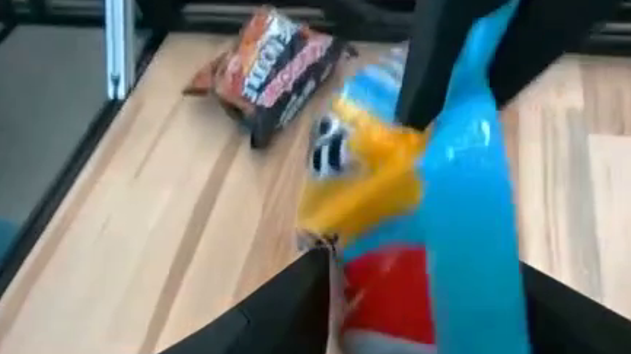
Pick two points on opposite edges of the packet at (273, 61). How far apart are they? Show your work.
Actual size ≈ 11.3 cm
Edge pixels: (229, 114), (305, 25)
Size in the image = √((305 − 229)² + (114 − 25)²) = 117 px
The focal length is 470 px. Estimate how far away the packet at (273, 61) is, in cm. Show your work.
Distance from the camera = focal length × actual size ÷ size in the image = 470 × 11.3 ÷ 117 = 45.4 cm
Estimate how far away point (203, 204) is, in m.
0.405
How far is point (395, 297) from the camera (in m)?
0.091
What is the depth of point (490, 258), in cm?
7.0
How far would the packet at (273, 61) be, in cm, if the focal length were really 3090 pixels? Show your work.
Distance from the camera = focal length × actual size ÷ size in the image = 3090 × 11.3 ÷ 117 = 298.4 cm
